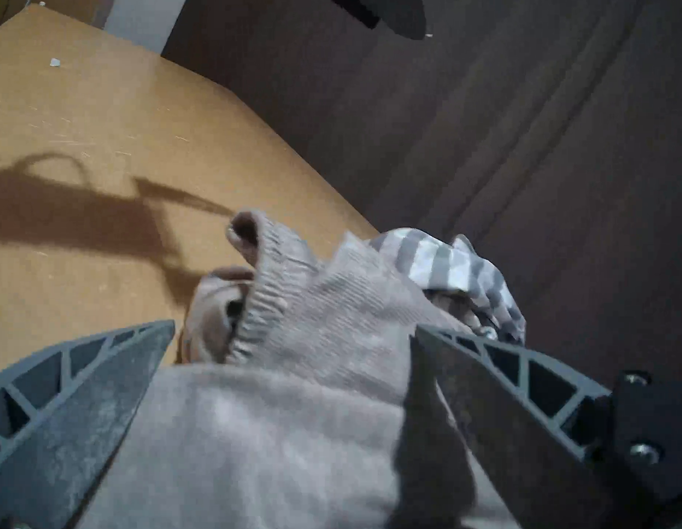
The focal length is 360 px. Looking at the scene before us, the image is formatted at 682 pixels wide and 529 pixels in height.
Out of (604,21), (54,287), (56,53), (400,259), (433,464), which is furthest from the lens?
(604,21)

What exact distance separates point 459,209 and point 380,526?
1020 mm

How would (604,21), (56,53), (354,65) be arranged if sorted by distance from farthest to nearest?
(354,65) → (604,21) → (56,53)

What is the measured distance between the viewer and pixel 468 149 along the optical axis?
102.9 cm

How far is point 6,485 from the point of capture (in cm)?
4.3

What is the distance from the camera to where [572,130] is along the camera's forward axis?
87.2cm

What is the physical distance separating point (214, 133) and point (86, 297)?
0.425 meters

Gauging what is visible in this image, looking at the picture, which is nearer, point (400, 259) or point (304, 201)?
point (400, 259)

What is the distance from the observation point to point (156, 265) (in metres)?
0.214

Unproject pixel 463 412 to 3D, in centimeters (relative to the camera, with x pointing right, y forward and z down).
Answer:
(3.1, 9.2, 3.7)

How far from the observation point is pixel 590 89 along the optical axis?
84.3 cm

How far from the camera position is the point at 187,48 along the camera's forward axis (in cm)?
174.6

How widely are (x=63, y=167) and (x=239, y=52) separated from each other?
199.6 centimetres

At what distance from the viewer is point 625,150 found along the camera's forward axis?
0.799 meters

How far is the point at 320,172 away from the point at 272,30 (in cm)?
95.3

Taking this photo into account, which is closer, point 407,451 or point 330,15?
point 407,451

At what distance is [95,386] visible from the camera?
0.228 feet

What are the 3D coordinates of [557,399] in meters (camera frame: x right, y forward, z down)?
(0.046, 0.075, 0.029)

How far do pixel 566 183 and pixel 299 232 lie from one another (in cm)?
80.6

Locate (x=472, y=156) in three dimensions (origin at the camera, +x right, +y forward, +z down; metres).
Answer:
(0.385, 1.019, -0.303)

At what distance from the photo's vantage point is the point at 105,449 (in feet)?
0.238

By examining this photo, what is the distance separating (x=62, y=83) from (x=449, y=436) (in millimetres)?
499

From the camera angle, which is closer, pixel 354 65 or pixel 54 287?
pixel 54 287
